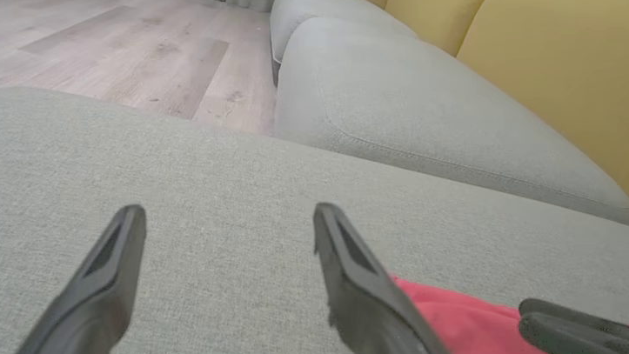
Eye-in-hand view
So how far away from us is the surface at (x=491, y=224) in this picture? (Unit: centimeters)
I'd say 42.5 centimeters.
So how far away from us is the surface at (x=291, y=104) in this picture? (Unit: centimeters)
I'd say 93.2 centimeters.
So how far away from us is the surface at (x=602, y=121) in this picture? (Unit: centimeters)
I'd say 97.7 centimeters.
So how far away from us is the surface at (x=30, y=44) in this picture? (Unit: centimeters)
I'd say 147.2 centimeters.
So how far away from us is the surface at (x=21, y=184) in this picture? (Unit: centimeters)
I'd say 26.9 centimeters.
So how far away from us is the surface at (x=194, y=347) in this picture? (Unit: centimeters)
I'd say 21.0 centimeters.
